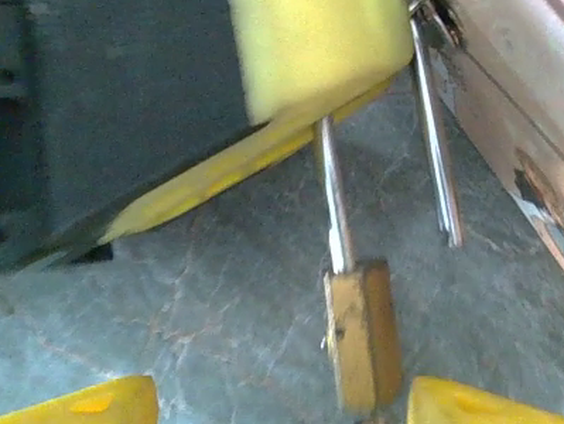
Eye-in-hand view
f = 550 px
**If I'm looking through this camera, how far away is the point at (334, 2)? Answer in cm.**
roughly 9.0 cm

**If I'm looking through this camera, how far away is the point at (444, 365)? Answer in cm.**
roughly 14.3 cm

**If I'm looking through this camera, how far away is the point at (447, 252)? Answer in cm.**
roughly 14.9 cm

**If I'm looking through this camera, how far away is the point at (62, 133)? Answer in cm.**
roughly 8.0 cm

